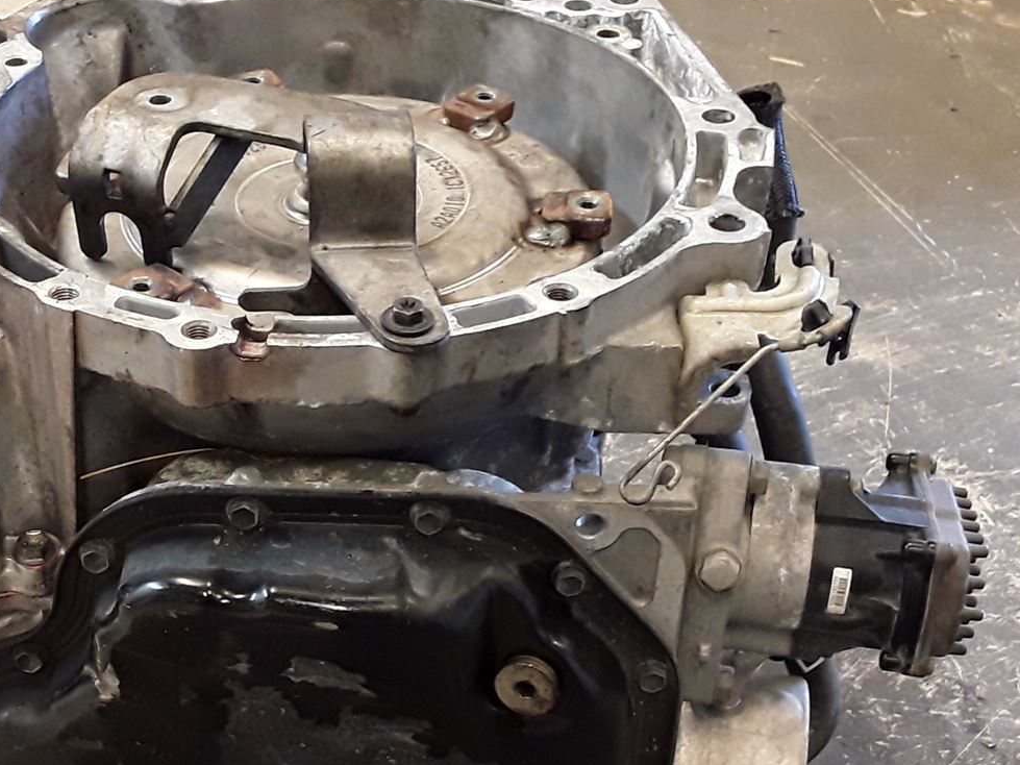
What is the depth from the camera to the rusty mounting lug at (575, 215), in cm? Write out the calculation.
Edge pixels: (536, 212), (614, 212)
Actual size parallel to the image plane ≈ 3.7 cm
Size in the image = 614 - 536 = 78 px
Focal length ≈ 1730 px
Distance = focal length · actual size / size in the image = 1730 · 3.7 / 78 = 82.1 cm
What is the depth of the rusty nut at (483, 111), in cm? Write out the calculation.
Edge pixels: (441, 109), (515, 109)
Actual size parallel to the image plane ≈ 3.9 cm
Size in the image = 515 - 441 = 74 px
Distance = focal length · actual size / size in the image = 1730 · 3.9 / 74 = 91.2 cm
